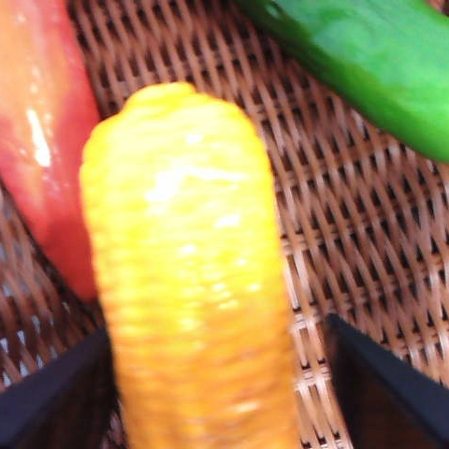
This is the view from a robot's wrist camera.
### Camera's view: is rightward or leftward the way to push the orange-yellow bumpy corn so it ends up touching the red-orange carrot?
leftward

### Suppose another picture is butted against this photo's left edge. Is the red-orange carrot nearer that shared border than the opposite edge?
yes

